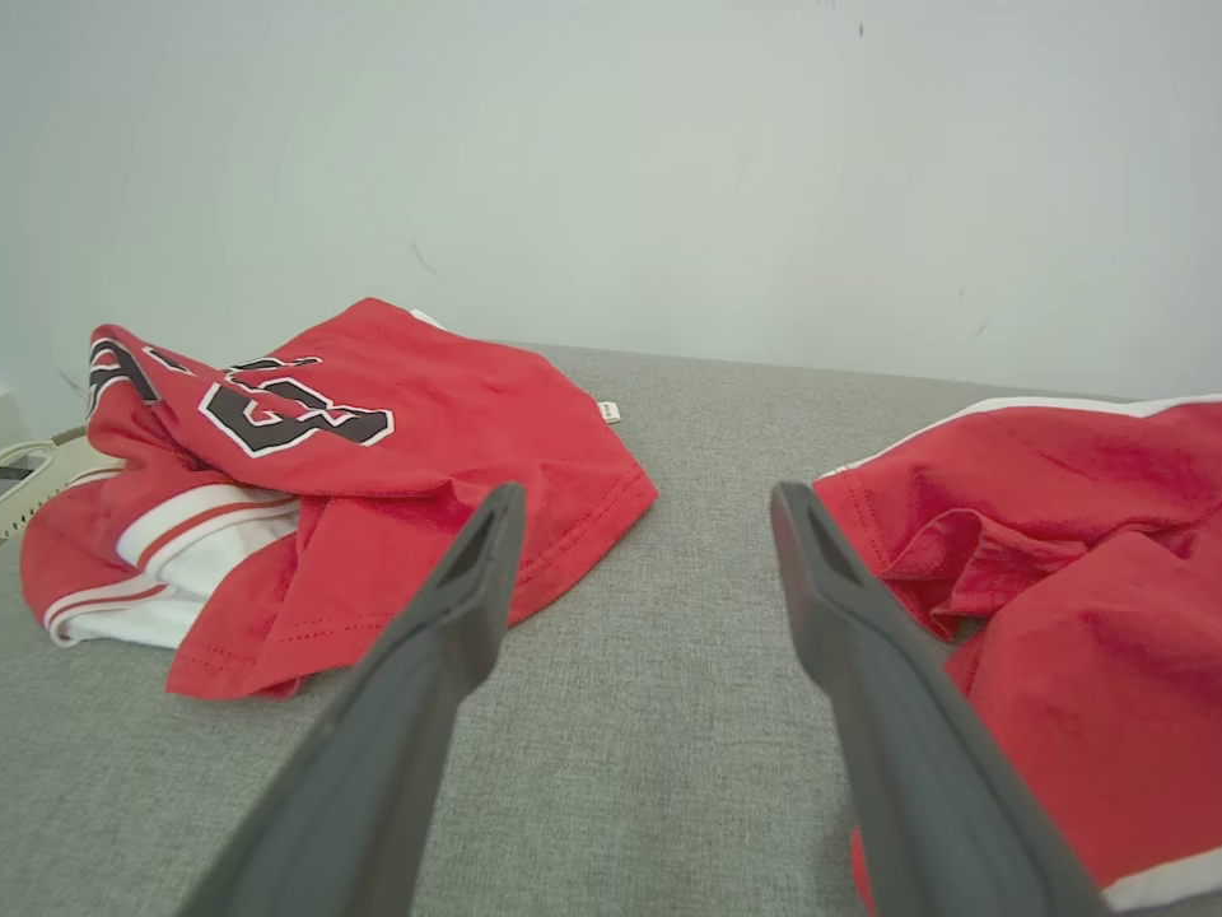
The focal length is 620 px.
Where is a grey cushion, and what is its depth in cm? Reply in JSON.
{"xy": [43, 787], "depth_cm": 16.7}
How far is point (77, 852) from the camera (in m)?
0.154
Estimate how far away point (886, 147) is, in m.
0.525
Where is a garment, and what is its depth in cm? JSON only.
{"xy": [241, 549], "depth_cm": 20.8}
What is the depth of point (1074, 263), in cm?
55.6
